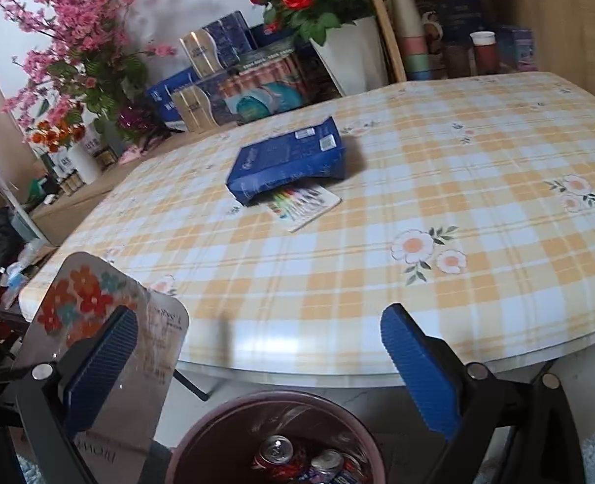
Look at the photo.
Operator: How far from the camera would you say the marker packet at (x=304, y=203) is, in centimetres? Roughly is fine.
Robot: 35 cm.
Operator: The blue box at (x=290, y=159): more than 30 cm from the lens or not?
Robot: Yep.
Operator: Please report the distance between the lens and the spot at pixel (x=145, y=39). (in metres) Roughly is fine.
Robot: 0.89 m.
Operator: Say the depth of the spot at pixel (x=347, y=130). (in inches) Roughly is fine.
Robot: 19 in.
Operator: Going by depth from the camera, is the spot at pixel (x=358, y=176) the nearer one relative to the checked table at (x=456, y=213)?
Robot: Nope.
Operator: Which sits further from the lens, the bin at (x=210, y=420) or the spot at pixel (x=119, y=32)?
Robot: The spot at pixel (x=119, y=32).
